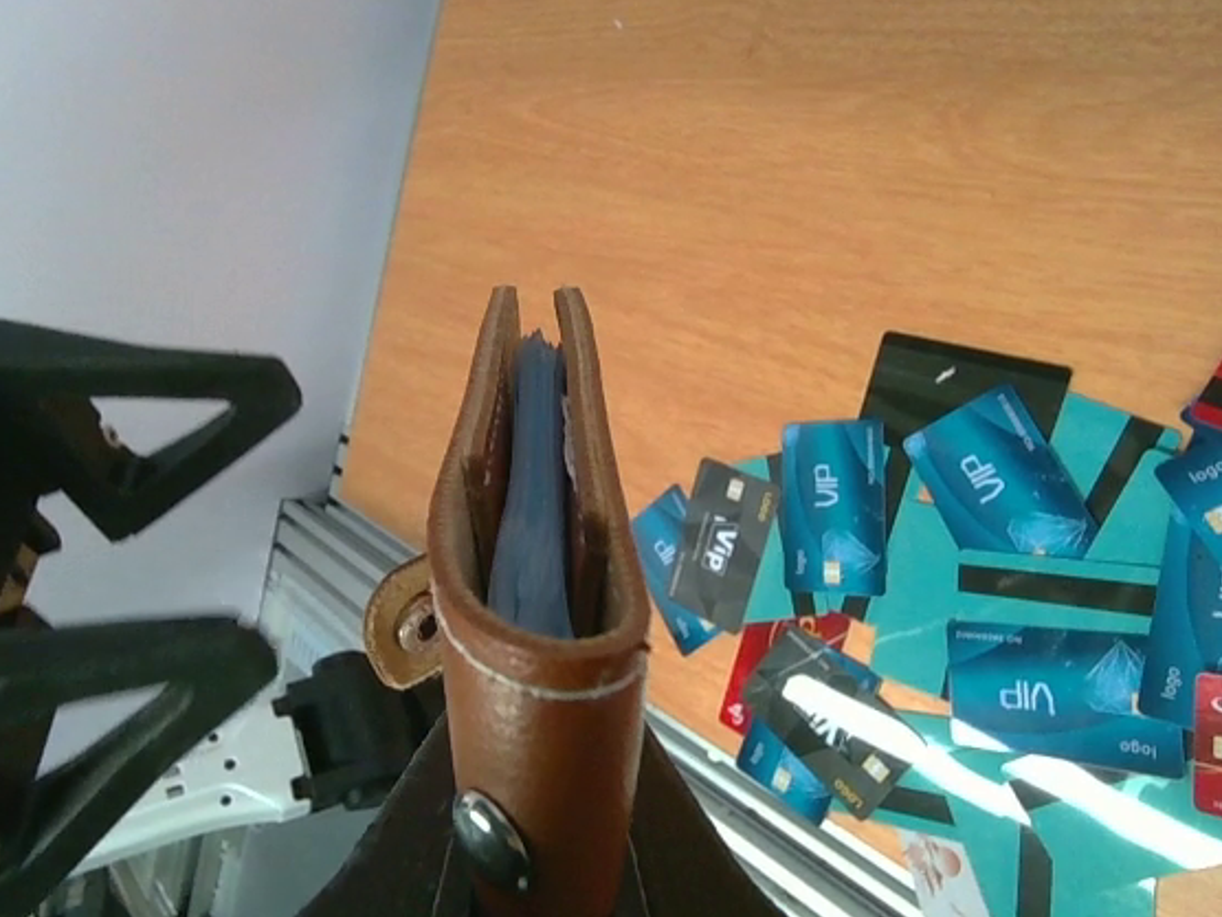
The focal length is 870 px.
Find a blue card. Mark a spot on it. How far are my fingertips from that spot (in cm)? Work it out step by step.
Where the fingertips would meet: pixel (539, 746), depth ≈ 9.5 cm
Blue card: pixel (1003, 489), depth ≈ 37.4 cm
Forward = object depth − fingertip depth = 37.4 − 9.5 = 27.9 cm
Right of the fingertips ≈ 20.4 cm
Down from the fingertips ≈ -1.2 cm
Straight-line distance = √(forward² + right² + down²) = √(27.9² + 20.4² + (-1.2)²) = 34.6 cm
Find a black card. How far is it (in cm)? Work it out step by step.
Position in the image: (732, 506)
Edge pixels: (696, 612), (746, 476)
Size in the image = √((746 − 696)² + (612 − 476)²) = 145 px
Actual size ≈ 8.2 cm
Depth = focal length × actual size ÷ size in the image = 870 × 8.2 ÷ 145 = 49.2 cm
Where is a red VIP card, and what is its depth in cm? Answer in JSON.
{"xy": [831, 627], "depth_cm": 43.0}
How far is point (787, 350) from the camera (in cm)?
45.4
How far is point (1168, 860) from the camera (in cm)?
32.7
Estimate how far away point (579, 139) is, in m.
0.570
